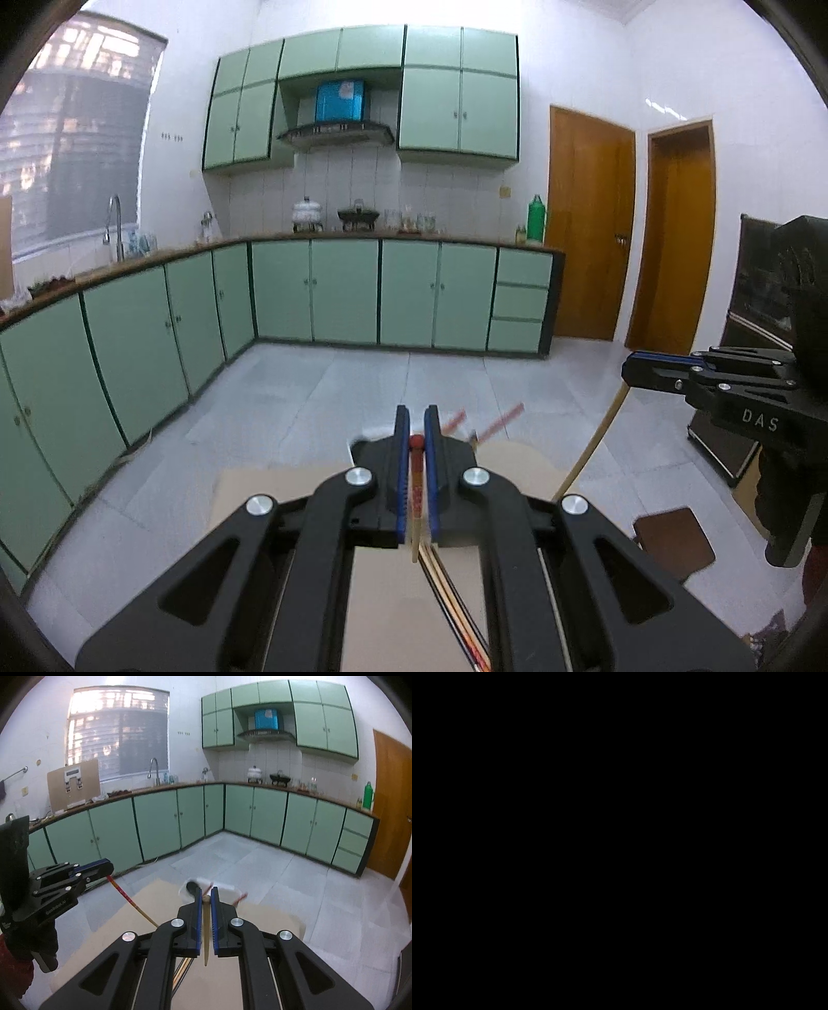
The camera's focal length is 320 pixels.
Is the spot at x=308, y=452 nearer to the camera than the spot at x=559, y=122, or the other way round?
spot at x=308, y=452
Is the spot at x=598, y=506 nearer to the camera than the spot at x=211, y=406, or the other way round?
spot at x=598, y=506
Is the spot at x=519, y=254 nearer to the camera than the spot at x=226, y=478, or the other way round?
spot at x=226, y=478
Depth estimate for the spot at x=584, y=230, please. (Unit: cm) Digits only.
233
